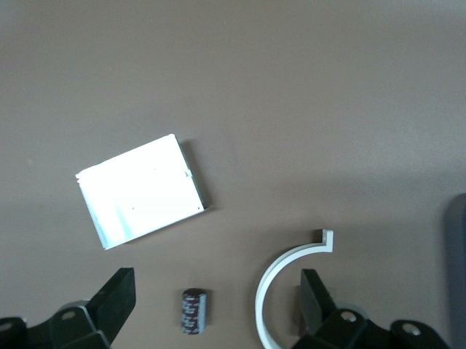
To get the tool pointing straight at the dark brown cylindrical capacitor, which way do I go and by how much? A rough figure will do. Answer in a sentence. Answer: The end effector points straight at the dark brown cylindrical capacitor after shifting 4 centimetres left and 10 centimetres down.
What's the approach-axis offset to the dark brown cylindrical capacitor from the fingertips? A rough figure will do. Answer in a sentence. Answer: Only counting the approach direction, the dark brown cylindrical capacitor is forward of the fingertip plane by 17 centimetres.
